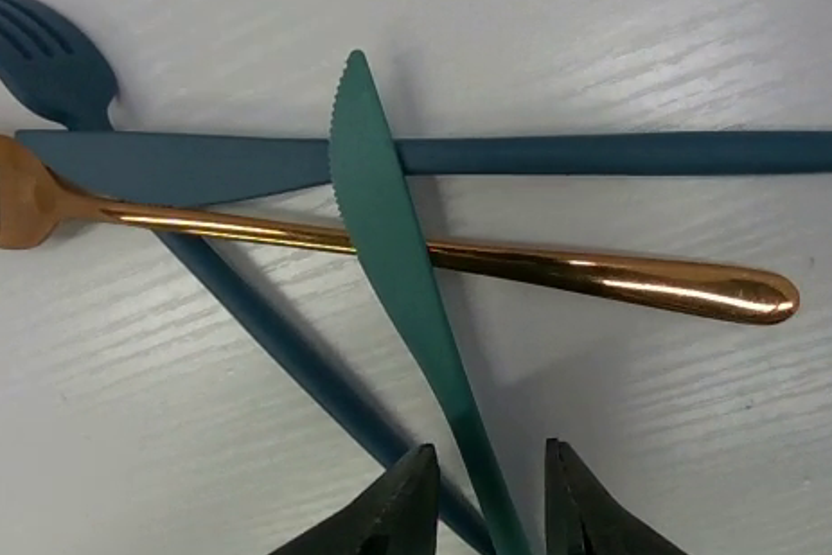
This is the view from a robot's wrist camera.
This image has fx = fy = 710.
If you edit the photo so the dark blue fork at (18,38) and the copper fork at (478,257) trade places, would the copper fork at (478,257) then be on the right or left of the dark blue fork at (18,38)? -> left
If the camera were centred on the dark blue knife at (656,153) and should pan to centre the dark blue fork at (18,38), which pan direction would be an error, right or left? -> right
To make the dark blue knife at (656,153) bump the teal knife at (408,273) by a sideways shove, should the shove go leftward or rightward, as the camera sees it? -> leftward
